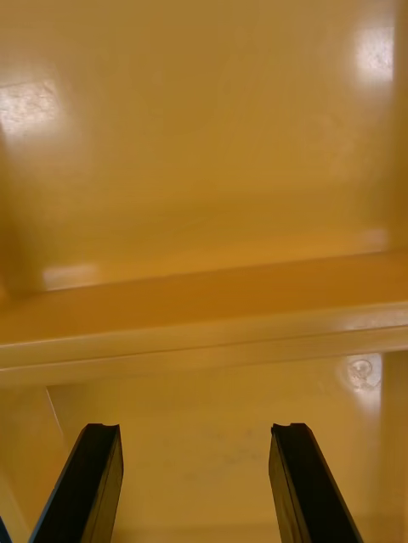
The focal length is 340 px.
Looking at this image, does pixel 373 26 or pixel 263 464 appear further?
pixel 263 464

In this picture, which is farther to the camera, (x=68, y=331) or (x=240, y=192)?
(x=240, y=192)

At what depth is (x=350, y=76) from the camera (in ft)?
0.634

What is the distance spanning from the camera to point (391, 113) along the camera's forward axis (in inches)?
7.84

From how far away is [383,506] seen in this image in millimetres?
312

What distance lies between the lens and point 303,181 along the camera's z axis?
21.4 centimetres

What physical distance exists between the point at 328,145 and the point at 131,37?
0.434 feet

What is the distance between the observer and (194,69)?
0.194m

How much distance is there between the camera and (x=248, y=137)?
0.677 feet

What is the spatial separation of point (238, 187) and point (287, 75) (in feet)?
0.227

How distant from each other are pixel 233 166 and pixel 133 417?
0.217 metres

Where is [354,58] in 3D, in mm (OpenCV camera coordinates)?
(91, -122, 190)

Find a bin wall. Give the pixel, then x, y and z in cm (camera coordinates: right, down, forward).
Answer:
(205,327), at (0.5, 3.0, 17.9)

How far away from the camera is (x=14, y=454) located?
0.232m

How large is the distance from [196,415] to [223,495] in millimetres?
99

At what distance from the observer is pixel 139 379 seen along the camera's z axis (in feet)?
0.887

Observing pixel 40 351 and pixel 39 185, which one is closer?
pixel 40 351

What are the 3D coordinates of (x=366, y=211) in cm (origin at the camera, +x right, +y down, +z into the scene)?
(11.2, -3.9, 22.0)
